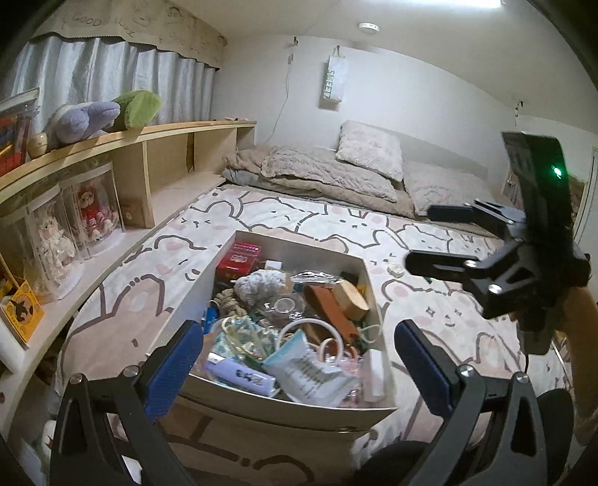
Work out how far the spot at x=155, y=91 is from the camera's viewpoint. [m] 0.669
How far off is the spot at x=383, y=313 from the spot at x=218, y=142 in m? 1.099
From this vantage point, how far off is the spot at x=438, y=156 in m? 1.250
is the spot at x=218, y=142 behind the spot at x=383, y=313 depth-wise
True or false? True.
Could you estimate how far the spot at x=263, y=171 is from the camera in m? 1.014
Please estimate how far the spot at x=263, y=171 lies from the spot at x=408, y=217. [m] 0.750
